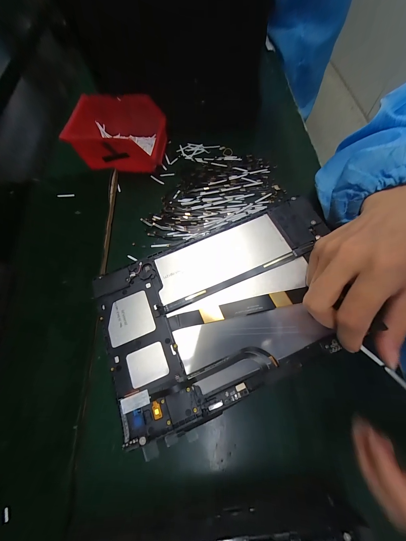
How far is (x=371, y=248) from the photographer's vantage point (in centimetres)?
12.9

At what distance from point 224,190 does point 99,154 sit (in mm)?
214

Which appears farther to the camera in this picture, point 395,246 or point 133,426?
point 133,426

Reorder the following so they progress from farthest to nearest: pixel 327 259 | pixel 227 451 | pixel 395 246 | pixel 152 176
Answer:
pixel 152 176 → pixel 227 451 → pixel 327 259 → pixel 395 246

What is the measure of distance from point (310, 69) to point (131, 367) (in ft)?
3.030

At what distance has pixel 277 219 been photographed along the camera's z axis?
21.2 cm

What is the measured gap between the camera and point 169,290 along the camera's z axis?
7.82 inches

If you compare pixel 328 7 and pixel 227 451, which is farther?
pixel 328 7

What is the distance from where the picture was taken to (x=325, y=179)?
0.276m

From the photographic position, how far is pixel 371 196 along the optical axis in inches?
7.12

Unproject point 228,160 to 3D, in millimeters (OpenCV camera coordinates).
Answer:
(46, -196, 363)

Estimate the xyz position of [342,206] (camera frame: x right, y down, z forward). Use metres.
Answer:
(0.143, -0.065, 0.208)

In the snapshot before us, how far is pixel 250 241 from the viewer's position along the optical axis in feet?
0.695

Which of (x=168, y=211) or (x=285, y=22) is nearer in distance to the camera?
(x=168, y=211)

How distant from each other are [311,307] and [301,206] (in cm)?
12.0

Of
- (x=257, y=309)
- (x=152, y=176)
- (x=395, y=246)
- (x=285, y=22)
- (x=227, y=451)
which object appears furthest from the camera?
(x=285, y=22)

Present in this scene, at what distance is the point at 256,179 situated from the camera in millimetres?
338

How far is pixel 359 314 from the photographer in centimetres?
12.7

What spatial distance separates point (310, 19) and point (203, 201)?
25.22 inches

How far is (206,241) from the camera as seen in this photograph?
0.218 meters

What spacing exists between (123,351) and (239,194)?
0.912 ft

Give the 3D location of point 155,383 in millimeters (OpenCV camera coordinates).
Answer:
(-39, 92, 166)

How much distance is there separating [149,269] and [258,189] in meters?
0.231
